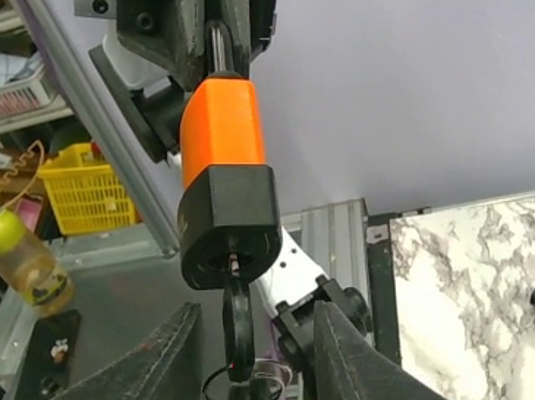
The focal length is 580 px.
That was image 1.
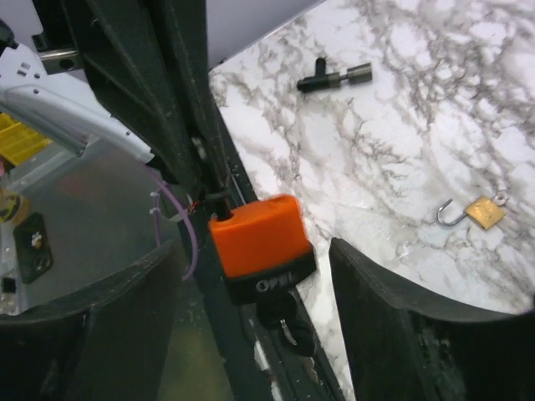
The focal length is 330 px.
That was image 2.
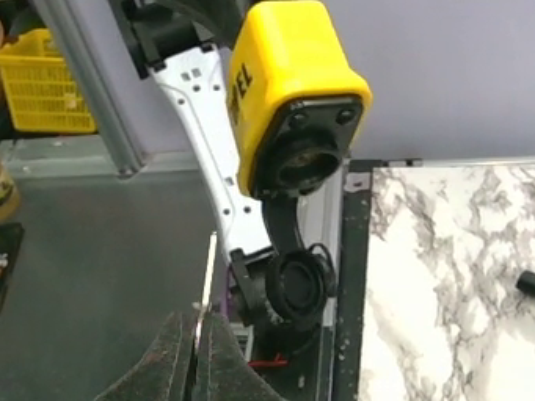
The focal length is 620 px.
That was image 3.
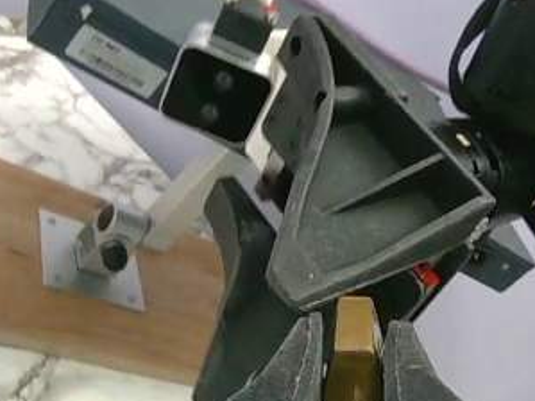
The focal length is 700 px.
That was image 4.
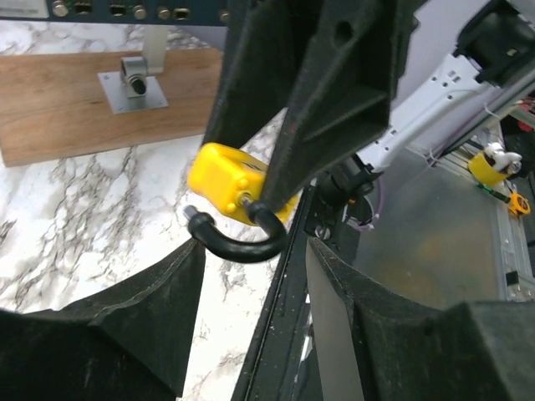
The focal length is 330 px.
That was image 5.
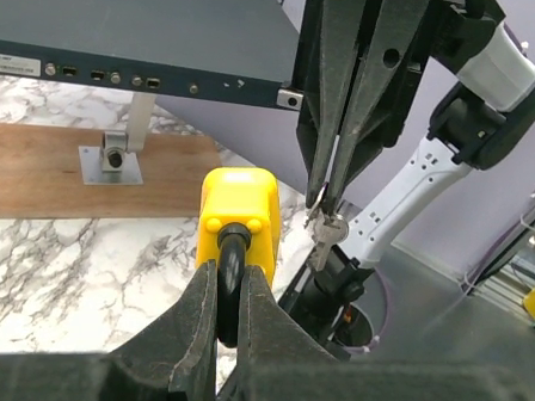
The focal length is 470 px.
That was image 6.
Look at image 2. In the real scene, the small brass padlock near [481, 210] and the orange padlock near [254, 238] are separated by 39.6 centimetres, point to point.
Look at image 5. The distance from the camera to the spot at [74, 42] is 63.8 centimetres.
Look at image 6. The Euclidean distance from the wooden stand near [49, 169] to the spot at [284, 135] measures 45.5 centimetres.
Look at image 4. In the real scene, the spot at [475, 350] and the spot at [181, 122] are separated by 66.2 centimetres, point to point.
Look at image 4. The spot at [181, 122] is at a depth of 32.7 centimetres.
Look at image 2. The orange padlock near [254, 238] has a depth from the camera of 14.3 centimetres.
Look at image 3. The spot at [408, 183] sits 75.8 centimetres from the camera.
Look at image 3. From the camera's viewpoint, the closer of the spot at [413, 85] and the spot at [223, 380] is the spot at [223, 380].
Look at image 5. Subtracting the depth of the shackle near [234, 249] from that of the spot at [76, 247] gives 35.3 centimetres.
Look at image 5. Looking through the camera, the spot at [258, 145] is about 67.6 centimetres away.
